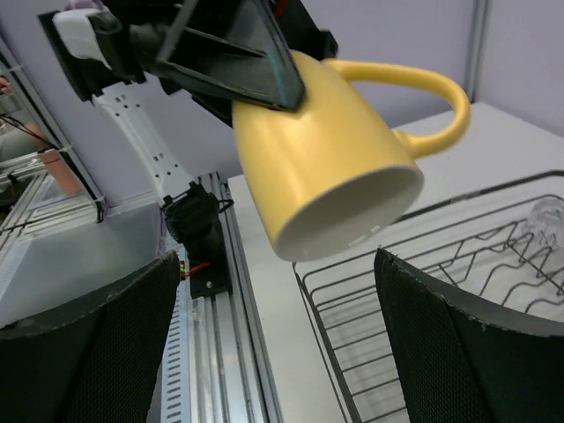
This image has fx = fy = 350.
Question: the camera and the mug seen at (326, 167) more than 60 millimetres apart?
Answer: Yep

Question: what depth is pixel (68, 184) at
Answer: 938 millimetres

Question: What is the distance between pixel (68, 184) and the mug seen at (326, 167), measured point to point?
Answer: 1003 millimetres

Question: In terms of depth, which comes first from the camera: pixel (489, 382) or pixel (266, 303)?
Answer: Pixel (489, 382)

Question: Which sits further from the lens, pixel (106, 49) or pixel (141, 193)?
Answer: Pixel (141, 193)

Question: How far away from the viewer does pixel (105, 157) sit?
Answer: 808 millimetres

